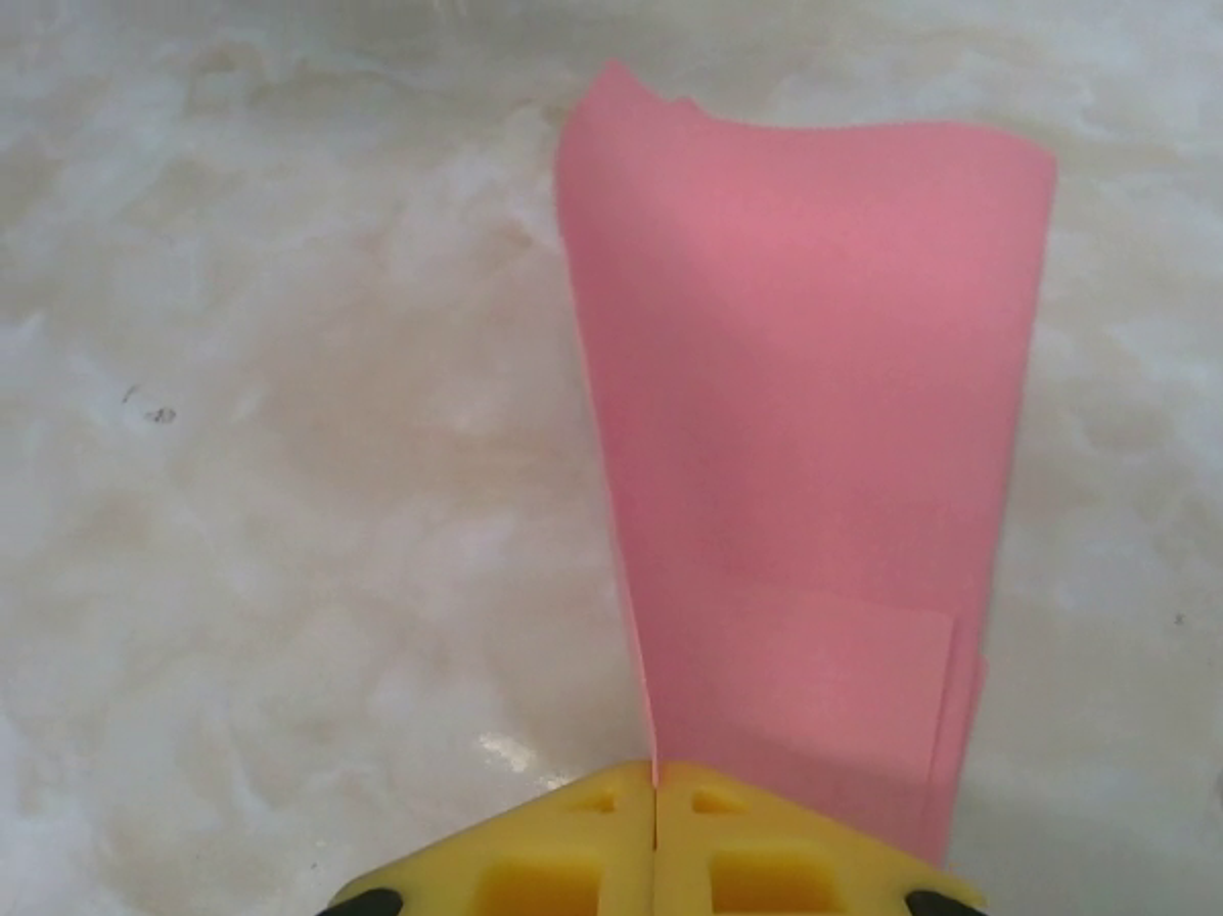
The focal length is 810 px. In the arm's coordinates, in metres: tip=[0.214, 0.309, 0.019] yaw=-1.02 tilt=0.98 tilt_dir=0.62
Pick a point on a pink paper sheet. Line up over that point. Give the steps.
Pink paper sheet: pixel (806, 301)
Where the gripper would land: (670, 820)
Error right in the image ≈ 0.026 m
Error up in the image ≈ 0.084 m
Image right, in the arm's axes = (cos(yaw), sin(yaw)) = (cos(-1.02), sin(-1.02)) = (0.523, -0.852)
Image up, in the arm's axes = (-sin(yaw), cos(yaw)) = (0.852, 0.523)
Move = error right × image right + error up × image up = 0.026 × (0.523, -0.852) + 0.084 × (0.852, 0.523) = (0.085, 0.022) m
New position = tip + move = (0.214, 0.309) + (0.085, 0.022) = (0.299, 0.331) m
Distance to move = √(0.085² + 0.022²) = 0.088 m
Lined up to begin with (within 0.02 m)? 0.088 ≥ 0.02, so no
